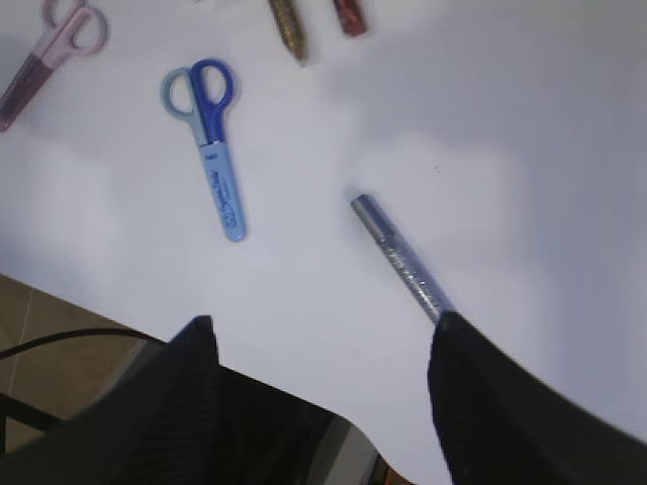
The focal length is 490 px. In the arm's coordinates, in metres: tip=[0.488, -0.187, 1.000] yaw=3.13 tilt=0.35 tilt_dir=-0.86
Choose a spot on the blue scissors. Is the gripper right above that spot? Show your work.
Blue scissors: pixel (203, 118)
Spot straight below the gripper: (388, 211)
Gap right in the image ≈ -0.124 m
Gap up in the image ≈ 0.060 m
Image right, in the arm's axes = (cos(yaw), sin(yaw)) = (cos(3.13), sin(3.13)) = (-1.000, 0.012)
Image up, in the arm's axes = (-sin(yaw), cos(yaw)) = (-0.012, -1.000)
Move = gap right × image right + gap up × image up = -0.124 × (-1.000, 0.012) + 0.060 × (-0.012, -1.000) = (0.123, -0.061) m
Goal = tip + move = (0.488, -0.187) + (0.123, -0.061) = (0.611, -0.248) m
Length of the move = √(0.123² + (-0.061)²) = 0.137 m
Lined up (within 0.02 m)? 0.137 ≥ 0.02, so no
